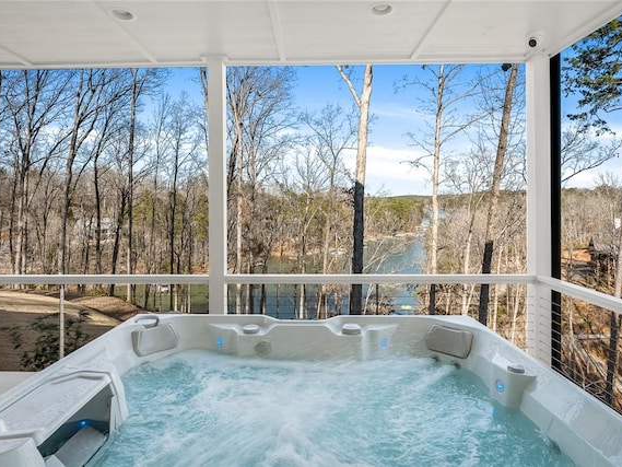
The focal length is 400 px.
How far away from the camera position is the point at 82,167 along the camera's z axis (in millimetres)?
4319

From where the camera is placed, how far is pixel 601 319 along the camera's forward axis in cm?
351

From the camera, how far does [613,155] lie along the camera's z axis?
308cm

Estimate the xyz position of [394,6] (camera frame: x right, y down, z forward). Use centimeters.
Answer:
(41, -111, 196)

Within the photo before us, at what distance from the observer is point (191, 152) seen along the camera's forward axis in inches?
171

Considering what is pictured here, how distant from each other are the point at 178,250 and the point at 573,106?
13.6 feet

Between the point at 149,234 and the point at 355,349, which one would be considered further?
the point at 149,234

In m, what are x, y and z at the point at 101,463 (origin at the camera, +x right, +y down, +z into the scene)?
(-0.67, 0.73, 1.30)

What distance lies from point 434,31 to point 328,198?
2392 millimetres

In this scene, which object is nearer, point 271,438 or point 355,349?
point 271,438

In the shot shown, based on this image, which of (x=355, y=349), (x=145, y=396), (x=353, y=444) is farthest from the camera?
(x=355, y=349)

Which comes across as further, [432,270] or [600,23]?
[432,270]

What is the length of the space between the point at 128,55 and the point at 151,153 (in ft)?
5.99

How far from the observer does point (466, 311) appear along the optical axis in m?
4.62

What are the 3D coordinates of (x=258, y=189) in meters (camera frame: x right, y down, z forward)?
(-0.57, -0.48, 4.41)

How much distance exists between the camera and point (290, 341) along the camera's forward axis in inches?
86.3

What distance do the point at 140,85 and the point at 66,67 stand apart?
5.09 ft

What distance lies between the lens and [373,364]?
2.04m

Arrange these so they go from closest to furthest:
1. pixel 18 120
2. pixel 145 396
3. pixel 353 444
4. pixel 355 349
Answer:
pixel 353 444 < pixel 145 396 < pixel 355 349 < pixel 18 120

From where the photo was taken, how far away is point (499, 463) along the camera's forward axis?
124 cm

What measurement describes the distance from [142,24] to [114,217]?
2765 millimetres

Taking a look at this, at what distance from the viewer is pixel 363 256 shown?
14.9 feet

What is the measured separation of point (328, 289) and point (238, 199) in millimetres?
1449
